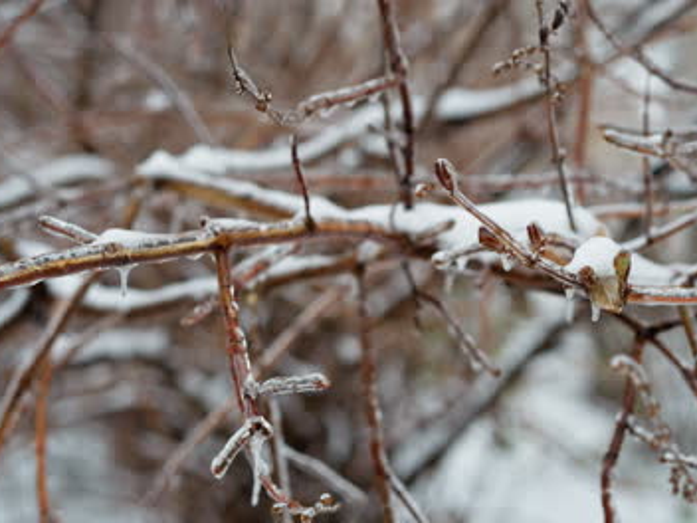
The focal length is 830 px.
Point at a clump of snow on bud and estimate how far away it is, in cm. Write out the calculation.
Location: (597, 256)
Edges: (567, 266), (620, 248)
Apparent size = sqrt((620 - 567)^2 + (266 - 248)^2) = 56 px
Physical size: about 1.6 cm
Depth = focal length * physical size / apparent size = 830 * 1.6 / 56 = 23.7 cm
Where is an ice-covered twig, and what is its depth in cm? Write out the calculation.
Location: (294, 385)
Edges: (258, 389), (329, 381)
Apparent size = sqrt((329 - 258)^2 + (389 - 381)^2) = 71 px
Physical size: about 2.0 cm
Depth = focal length * physical size / apparent size = 830 * 2.0 / 71 = 23.4 cm
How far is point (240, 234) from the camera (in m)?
0.293
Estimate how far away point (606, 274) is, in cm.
23.7
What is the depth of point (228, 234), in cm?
29.0
